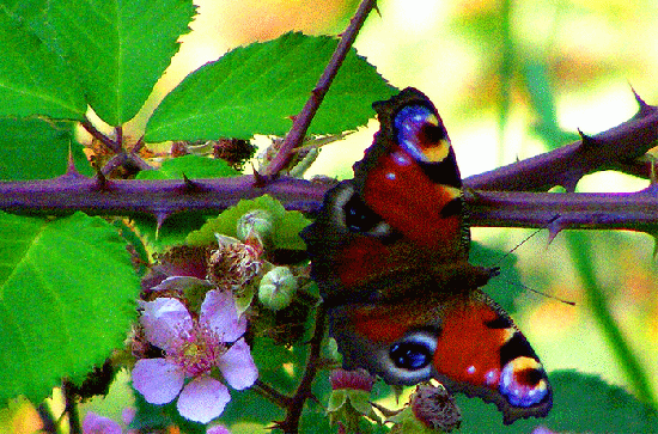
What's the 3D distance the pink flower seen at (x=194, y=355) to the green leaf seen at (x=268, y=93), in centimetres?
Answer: 4.9 centimetres
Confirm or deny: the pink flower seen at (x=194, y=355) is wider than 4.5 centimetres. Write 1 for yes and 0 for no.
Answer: 0
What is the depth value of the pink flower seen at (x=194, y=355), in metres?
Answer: 0.191 metres
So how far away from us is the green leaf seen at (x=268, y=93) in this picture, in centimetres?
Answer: 20.2 centimetres
